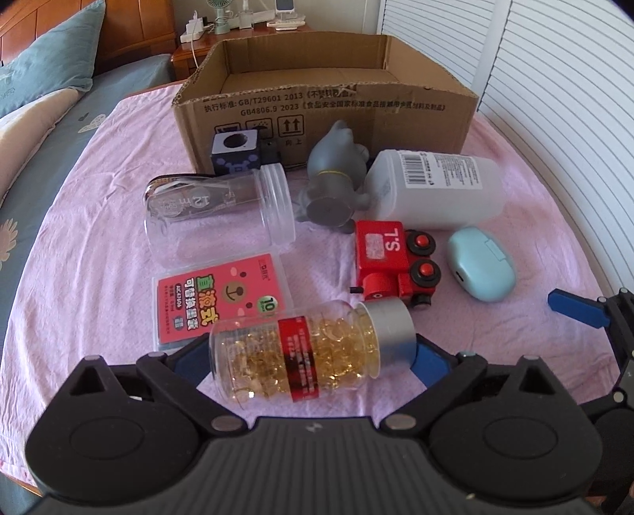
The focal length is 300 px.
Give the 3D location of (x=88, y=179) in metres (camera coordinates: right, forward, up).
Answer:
(-0.247, 0.246, 0.096)

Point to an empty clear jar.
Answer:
(222, 214)

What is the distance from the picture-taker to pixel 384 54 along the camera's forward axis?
0.354 meters

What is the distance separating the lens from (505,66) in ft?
1.335

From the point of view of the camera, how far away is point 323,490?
0.133 feet

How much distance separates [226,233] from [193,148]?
7.6 cm

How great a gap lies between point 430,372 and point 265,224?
4.62 inches

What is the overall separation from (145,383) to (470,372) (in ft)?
0.340

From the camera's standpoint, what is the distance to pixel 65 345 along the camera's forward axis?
0.495 feet

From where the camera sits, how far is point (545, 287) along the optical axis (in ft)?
0.604

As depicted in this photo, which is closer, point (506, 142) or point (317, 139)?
point (317, 139)

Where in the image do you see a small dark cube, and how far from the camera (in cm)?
(234, 153), 18.6 cm

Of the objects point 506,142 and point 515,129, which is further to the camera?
point 515,129

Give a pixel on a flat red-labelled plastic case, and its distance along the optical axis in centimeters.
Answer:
(222, 297), 16.7 centimeters

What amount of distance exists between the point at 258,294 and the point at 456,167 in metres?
0.141

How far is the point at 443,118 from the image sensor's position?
209mm

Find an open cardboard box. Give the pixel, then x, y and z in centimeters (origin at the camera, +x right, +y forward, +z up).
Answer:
[325,107], at (0.9, 19.6, 11.8)

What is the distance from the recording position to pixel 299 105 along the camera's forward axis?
19.2cm

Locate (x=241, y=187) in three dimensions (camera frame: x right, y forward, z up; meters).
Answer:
(-0.048, 0.189, 0.052)

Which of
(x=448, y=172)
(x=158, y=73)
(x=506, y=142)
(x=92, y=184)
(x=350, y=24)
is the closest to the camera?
(x=448, y=172)

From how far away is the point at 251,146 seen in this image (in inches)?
7.38

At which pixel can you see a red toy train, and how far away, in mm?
(392, 262), 162 mm
